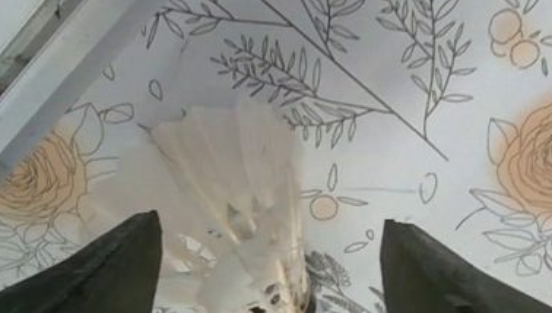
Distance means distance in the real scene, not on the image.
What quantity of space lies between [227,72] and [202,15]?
0.059 feet

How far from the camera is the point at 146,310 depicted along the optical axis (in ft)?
0.462

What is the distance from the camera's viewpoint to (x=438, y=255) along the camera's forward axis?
114 millimetres

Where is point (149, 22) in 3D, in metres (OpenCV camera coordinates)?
(-0.036, -0.038, 0.177)

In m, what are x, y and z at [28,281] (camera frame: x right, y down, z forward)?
(-0.040, 0.020, 0.101)

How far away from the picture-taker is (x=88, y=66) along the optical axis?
194mm

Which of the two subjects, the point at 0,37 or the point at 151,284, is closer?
the point at 151,284

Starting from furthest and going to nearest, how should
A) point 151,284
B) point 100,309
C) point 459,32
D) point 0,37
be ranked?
point 0,37
point 459,32
point 151,284
point 100,309

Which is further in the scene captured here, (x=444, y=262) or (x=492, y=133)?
(x=492, y=133)

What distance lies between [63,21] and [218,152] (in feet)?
0.223

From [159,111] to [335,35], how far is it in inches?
2.24

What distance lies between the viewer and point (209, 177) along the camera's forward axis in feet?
0.574

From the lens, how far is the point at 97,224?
0.687 feet

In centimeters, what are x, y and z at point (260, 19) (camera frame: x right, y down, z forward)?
(-0.4, -3.8, 17.6)

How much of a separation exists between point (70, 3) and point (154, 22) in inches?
1.46

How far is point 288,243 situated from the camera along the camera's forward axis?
17.2 cm

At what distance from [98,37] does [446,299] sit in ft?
0.474

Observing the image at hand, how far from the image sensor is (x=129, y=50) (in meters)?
0.181

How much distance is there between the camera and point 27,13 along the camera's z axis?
196mm

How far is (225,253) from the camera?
0.542 feet

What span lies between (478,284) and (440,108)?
9.5 cm

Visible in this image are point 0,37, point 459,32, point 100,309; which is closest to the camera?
point 100,309
